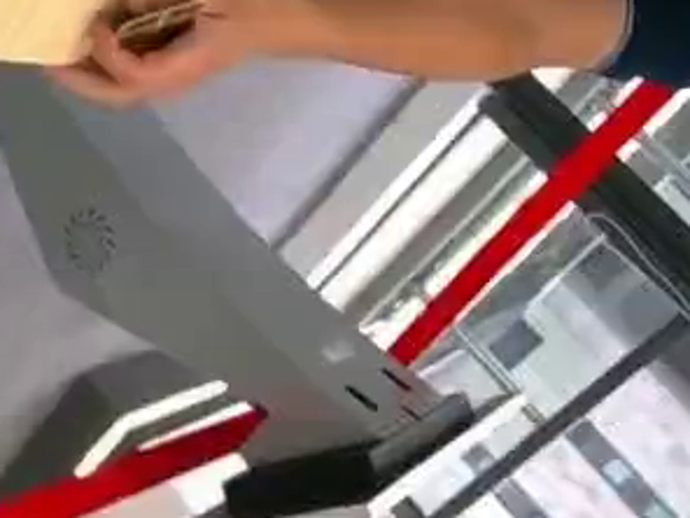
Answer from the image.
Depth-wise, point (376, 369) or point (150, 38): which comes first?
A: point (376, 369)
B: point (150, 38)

B

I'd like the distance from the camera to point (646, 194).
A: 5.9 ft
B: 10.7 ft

B

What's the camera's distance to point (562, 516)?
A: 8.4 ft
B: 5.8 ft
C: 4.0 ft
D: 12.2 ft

D

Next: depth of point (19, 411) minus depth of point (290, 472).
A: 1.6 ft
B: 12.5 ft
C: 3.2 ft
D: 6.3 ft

D

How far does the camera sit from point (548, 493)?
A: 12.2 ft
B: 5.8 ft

A

